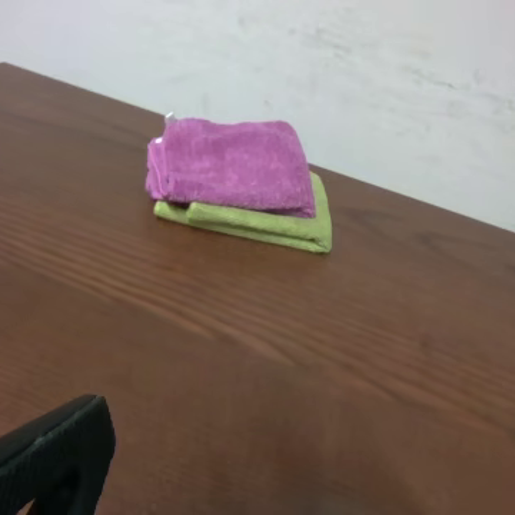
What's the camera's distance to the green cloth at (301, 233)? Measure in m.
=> Around 0.440 meters.
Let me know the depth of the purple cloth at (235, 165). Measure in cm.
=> About 45.1 centimeters from the camera.
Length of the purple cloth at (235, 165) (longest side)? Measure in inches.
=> That's around 6.1 inches.
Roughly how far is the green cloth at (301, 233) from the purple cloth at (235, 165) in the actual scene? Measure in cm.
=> Close to 9.4 centimeters.
